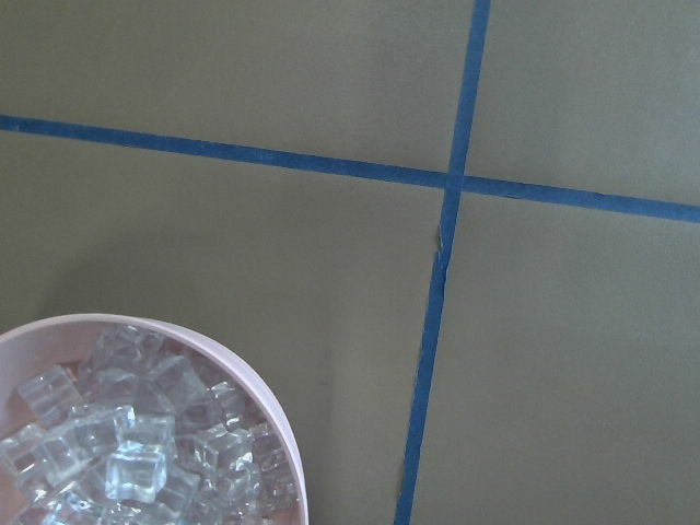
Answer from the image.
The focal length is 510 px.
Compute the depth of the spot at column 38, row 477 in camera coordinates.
Looks like 0.280 meters.
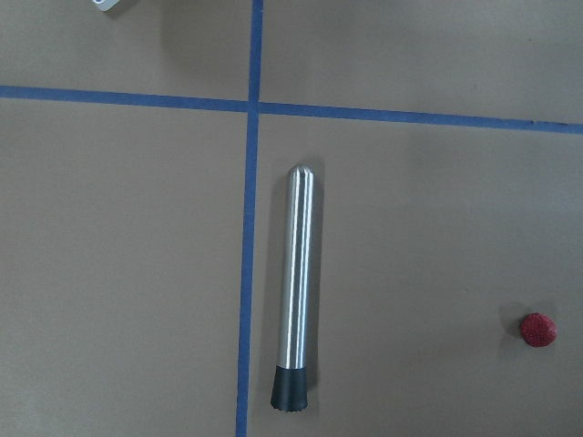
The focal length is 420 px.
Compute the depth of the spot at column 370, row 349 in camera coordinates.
Looks like 0.390 meters.
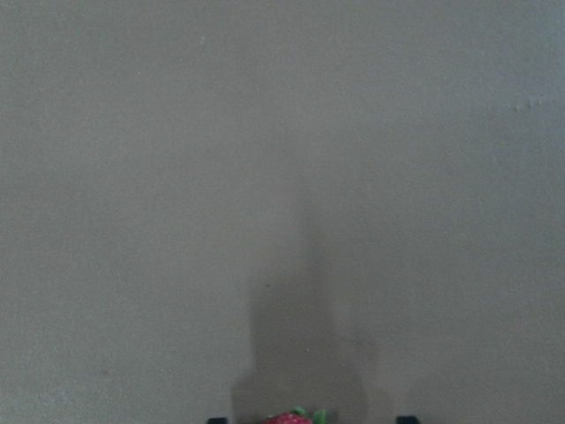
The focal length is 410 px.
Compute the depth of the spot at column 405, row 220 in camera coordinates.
Looks like 0.152 meters.
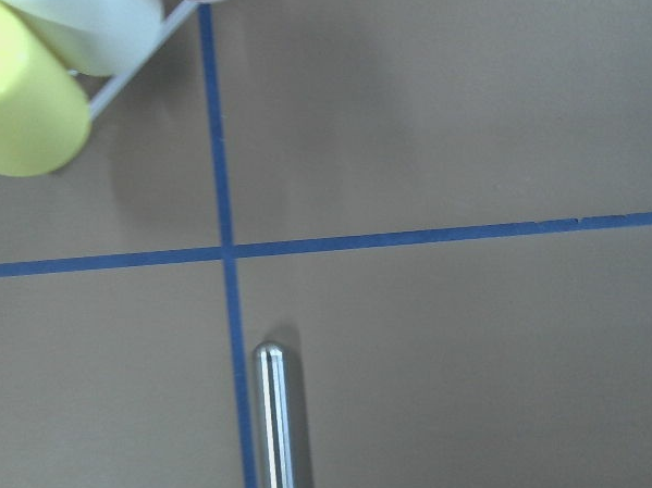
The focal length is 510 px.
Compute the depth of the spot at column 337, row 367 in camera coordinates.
Looks like 0.382 meters.
